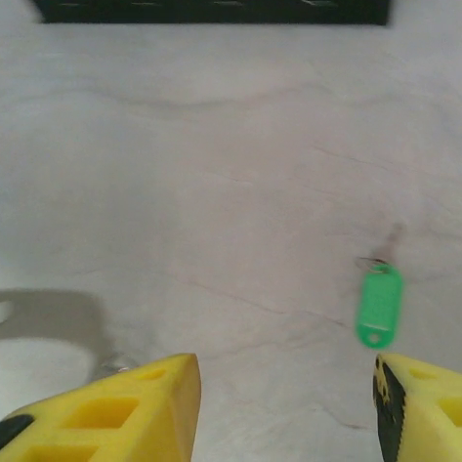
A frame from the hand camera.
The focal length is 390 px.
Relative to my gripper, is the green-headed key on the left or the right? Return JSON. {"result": "right"}
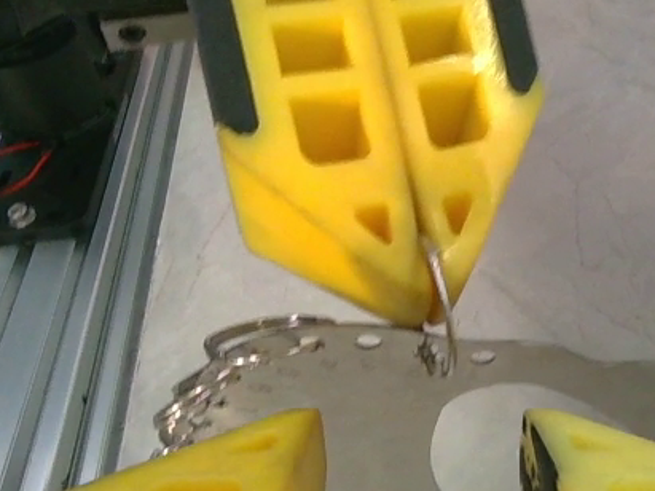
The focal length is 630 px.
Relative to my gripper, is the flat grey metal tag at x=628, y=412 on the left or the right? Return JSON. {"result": "right"}
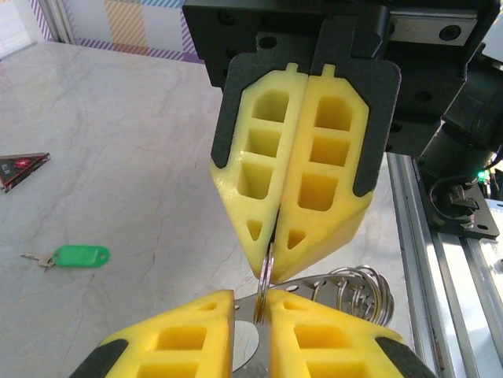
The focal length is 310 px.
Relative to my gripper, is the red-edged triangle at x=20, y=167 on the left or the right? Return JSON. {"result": "left"}
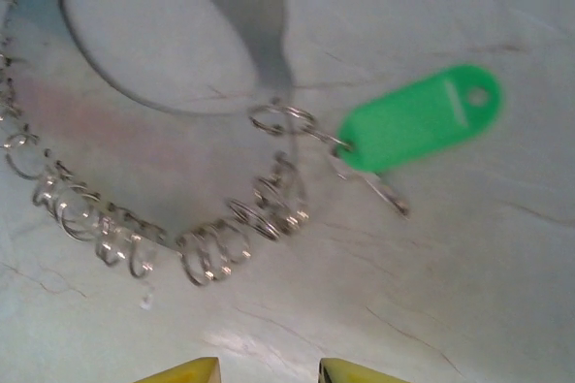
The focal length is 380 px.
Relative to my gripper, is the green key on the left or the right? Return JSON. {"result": "right"}
